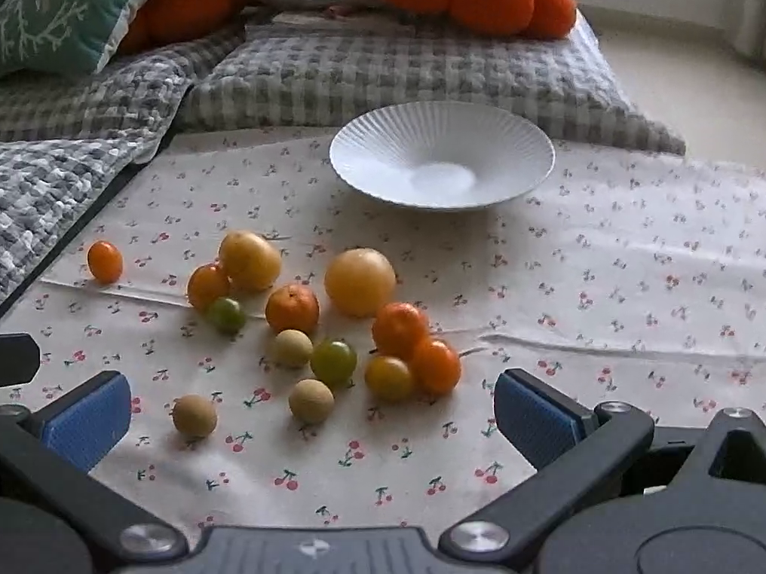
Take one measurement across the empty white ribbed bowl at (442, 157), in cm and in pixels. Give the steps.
Physical size ≈ 21.5 cm
Edge pixels: (329, 155), (555, 155)
Size in pixels = 555 - 329 = 226 px
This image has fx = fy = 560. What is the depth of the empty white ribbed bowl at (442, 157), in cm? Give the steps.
Distance from the camera = focal length * physical size / size in pixels = 560 * 21.5 / 226 = 53.3 cm
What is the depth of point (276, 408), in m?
0.350
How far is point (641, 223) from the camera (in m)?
0.465
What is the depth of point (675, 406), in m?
0.305
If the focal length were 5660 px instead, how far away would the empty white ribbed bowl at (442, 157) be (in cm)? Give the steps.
Distance from the camera = focal length * physical size / size in pixels = 5660 * 21.5 / 226 = 538.5 cm
